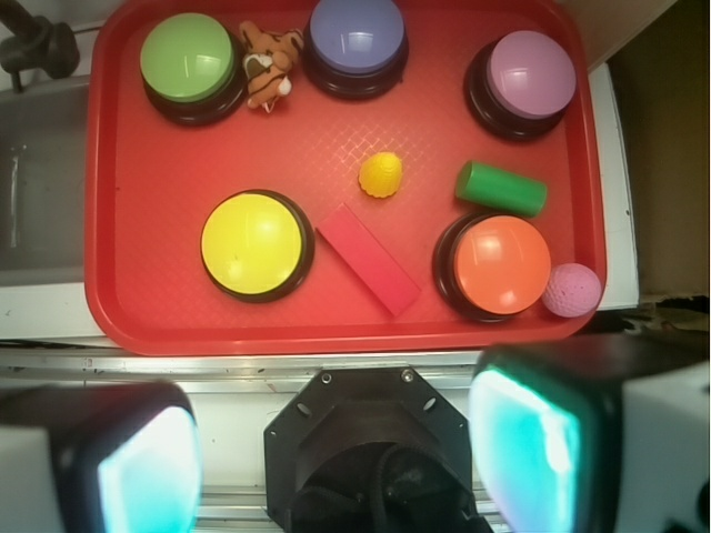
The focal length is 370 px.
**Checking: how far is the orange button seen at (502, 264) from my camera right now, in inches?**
10.1 in.

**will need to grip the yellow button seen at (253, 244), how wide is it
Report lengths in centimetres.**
8.1 cm.

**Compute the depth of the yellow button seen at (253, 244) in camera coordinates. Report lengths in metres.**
0.256 m.

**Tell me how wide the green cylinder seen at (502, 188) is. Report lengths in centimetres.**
2.9 cm.

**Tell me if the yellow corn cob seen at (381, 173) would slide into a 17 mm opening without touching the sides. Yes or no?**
No.

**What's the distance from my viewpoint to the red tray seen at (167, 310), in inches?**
11.3 in.

